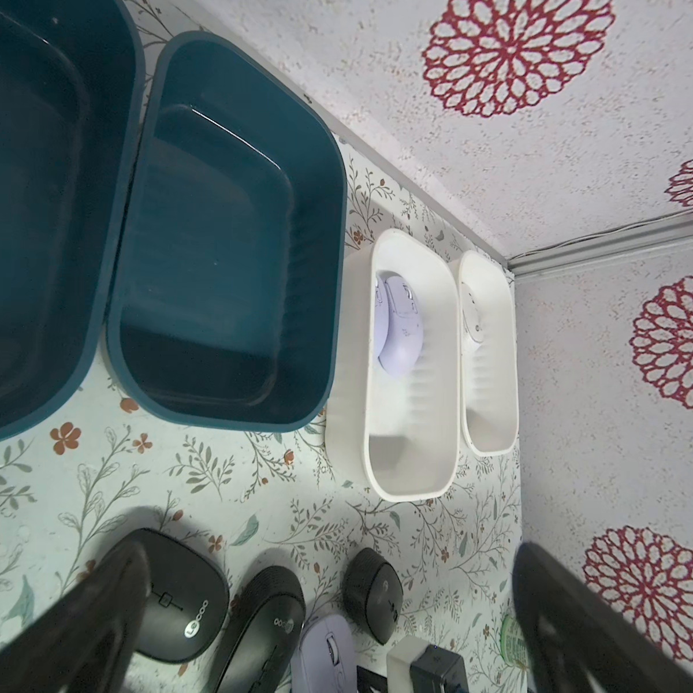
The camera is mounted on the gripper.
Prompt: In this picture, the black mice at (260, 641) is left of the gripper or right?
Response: left

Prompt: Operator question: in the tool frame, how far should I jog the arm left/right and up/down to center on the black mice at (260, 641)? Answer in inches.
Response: left by 2.1, then down by 8.7

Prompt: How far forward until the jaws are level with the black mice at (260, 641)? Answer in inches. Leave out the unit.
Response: 3.9

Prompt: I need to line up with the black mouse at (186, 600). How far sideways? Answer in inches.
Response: left by 1.3

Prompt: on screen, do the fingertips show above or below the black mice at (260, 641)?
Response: above

